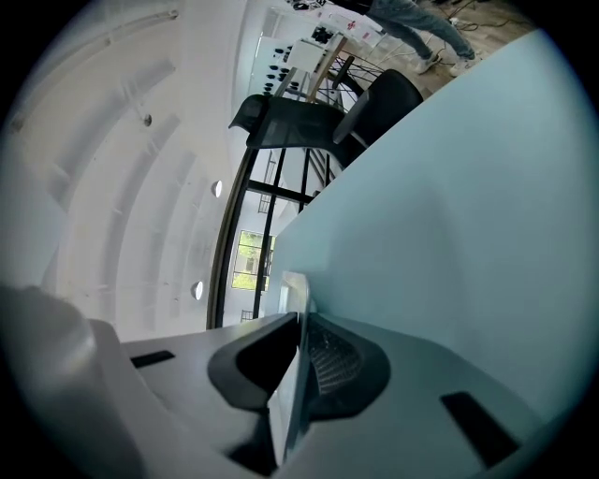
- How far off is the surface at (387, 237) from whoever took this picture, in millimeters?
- 94 millimeters.
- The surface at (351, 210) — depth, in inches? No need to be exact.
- 6 inches.
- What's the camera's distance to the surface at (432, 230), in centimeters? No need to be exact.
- 6 centimeters.
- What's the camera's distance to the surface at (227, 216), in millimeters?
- 676 millimeters.
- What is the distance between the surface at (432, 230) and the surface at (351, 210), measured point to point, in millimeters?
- 85 millimeters.
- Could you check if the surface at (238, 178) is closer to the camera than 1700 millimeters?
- Yes.
